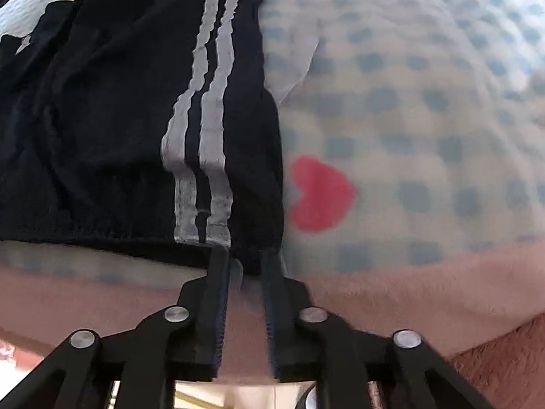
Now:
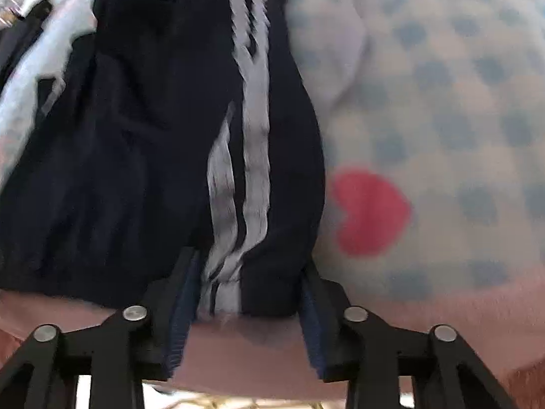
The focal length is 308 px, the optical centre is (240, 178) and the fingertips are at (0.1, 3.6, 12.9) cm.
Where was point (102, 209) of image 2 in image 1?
[51, 175]
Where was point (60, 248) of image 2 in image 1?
out of view
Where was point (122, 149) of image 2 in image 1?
[80, 114]
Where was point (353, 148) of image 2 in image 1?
[303, 140]
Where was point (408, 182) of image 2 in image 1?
[351, 172]
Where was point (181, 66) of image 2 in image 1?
[152, 51]
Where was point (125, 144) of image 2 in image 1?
[84, 110]
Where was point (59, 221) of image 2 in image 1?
[2, 183]
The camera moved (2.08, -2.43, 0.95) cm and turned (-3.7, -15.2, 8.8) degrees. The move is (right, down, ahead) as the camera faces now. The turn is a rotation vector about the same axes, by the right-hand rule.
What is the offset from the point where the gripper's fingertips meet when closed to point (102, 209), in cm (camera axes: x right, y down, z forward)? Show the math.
In image 1: (51, 175)
Lens distortion: too large to triangulate
Depth ≈ 17.2 cm
Right of the camera ≈ -8.3 cm
Down from the camera ≈ 1.9 cm
Offset = (right, down, depth) − fingertips = (-8.3, 1.9, 17.2) − (0.1, 3.6, 12.9) = (-8.4, -1.7, 4.3) cm
Is that point where the fingertips would close? no
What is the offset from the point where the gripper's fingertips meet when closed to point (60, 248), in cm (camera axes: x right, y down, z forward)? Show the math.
In image 1: out of view, so can't triangulate
Depth ≈ 17.7 cm
Right of the camera ≈ -12.1 cm
Down from the camera ≈ 4.7 cm
Offset = (right, down, depth) − fingertips = (-12.1, 4.7, 17.7) − (0.1, 3.6, 12.9) = (-12.2, 1.1, 4.8) cm
Is that point where the fingertips would close? no
